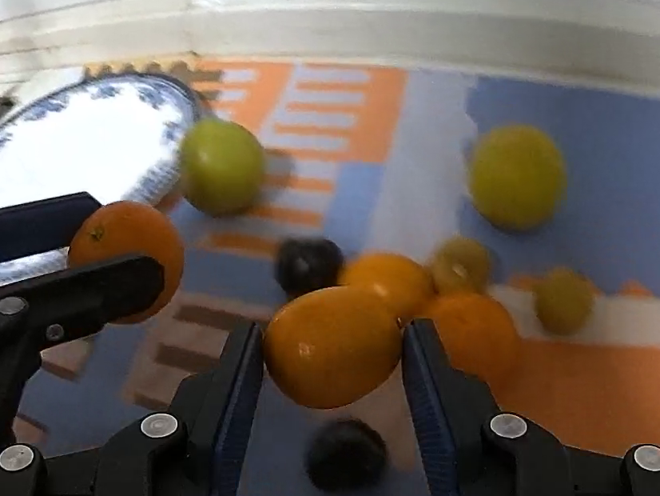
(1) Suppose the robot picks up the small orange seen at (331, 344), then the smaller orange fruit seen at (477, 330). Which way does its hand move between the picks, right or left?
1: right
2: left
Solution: 1: right
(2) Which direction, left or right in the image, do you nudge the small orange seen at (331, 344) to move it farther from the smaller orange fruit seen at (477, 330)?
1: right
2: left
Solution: 2: left
